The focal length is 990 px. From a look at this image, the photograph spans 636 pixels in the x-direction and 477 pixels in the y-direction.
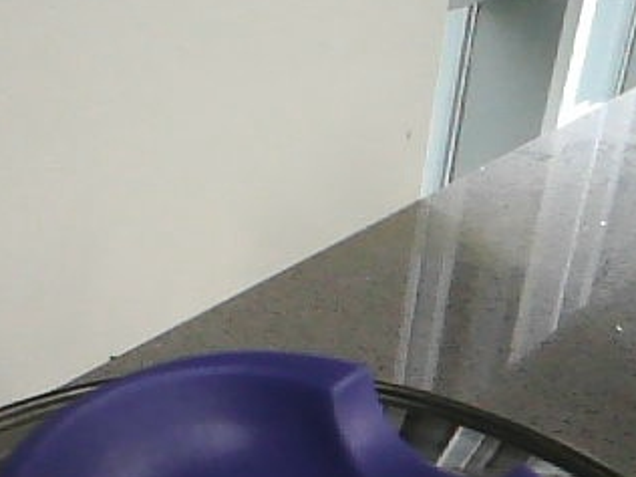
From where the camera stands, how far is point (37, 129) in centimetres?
48.4

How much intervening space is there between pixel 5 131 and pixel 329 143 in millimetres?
281

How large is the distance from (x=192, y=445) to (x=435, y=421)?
0.089m

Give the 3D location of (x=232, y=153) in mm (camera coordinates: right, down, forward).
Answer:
(-53, -53, 617)

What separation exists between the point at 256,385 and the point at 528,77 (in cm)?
153.1

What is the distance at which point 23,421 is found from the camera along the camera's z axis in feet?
0.614

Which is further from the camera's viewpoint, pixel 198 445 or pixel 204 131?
pixel 204 131

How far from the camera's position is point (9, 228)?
48.9 centimetres

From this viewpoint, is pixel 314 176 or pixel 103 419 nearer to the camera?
pixel 103 419

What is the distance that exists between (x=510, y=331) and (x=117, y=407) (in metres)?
0.563

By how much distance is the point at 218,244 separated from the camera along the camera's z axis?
635 mm

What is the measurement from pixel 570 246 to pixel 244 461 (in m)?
0.701

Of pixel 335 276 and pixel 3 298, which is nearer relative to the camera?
pixel 3 298

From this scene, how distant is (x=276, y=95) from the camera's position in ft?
2.080

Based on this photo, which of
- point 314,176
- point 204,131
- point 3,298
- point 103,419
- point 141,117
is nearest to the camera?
point 103,419

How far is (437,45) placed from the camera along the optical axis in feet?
2.553

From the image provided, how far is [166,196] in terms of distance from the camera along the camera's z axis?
0.577 m

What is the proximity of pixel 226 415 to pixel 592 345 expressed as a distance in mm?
565

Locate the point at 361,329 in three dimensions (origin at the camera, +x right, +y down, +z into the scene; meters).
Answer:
(0.028, 0.059, 0.644)

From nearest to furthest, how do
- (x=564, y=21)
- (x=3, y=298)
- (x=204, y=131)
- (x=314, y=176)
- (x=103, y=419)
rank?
1. (x=103, y=419)
2. (x=3, y=298)
3. (x=204, y=131)
4. (x=314, y=176)
5. (x=564, y=21)

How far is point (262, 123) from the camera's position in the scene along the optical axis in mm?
631

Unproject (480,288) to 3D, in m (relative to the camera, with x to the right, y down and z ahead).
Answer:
(0.115, 0.036, 0.710)

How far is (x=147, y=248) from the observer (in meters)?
0.579
